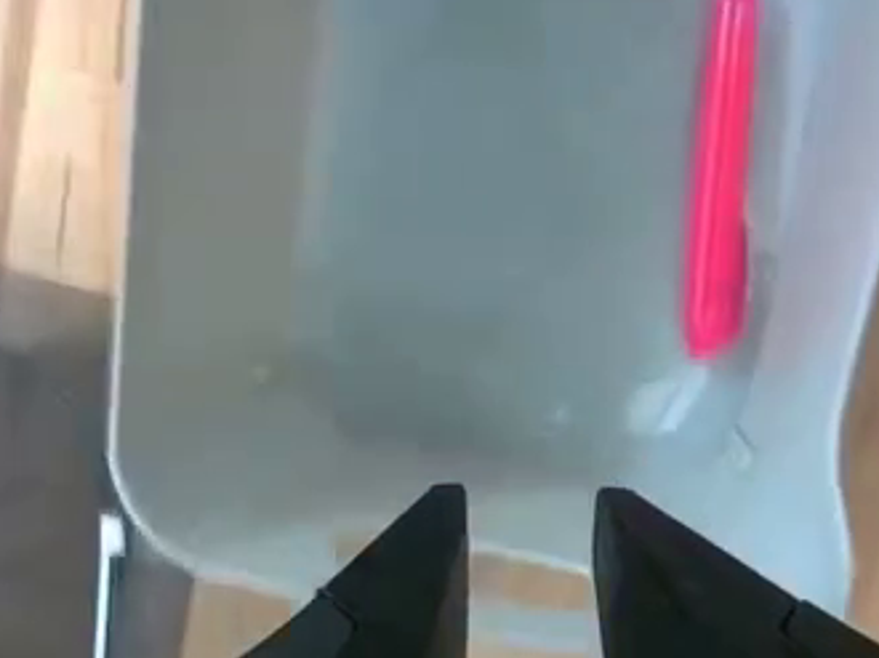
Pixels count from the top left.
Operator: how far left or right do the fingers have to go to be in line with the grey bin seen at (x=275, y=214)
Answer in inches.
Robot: Estimate: 2.3 in left.
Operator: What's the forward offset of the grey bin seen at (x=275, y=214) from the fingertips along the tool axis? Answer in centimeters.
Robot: Roughly 11.8 cm ahead of the tips.
